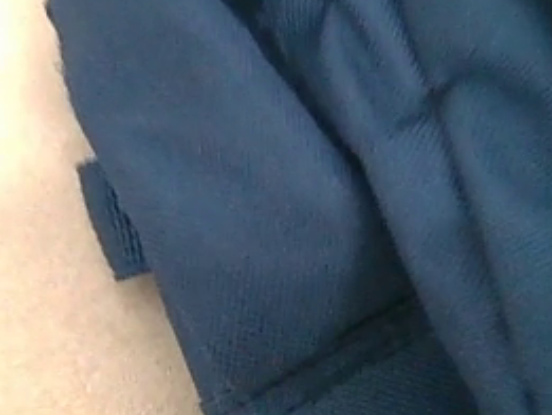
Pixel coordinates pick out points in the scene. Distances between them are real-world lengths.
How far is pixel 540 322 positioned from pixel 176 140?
65 millimetres

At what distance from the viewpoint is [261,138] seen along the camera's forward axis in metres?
0.13

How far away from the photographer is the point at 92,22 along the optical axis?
5.76 inches

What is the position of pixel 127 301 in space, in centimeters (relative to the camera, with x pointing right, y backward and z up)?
(-3.0, -16.9, -1.9)

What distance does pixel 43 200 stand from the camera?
174 millimetres

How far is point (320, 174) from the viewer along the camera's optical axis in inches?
5.08

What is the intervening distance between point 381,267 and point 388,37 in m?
0.04

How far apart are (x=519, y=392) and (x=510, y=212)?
0.02m

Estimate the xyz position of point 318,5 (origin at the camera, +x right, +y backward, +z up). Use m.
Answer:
(0.007, -0.128, 0.031)

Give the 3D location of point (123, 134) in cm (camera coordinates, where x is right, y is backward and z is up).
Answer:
(-2.6, -14.3, 1.3)

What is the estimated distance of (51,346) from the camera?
0.17 m

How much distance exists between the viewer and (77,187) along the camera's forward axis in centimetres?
17.6

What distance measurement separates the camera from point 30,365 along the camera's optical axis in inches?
6.41

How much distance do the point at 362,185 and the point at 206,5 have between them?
0.134 feet

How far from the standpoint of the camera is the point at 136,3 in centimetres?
14.2

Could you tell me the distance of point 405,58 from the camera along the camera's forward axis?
122 millimetres

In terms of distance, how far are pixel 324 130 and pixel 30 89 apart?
0.265 ft

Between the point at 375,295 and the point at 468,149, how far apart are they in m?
0.03

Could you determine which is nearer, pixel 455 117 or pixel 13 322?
pixel 455 117
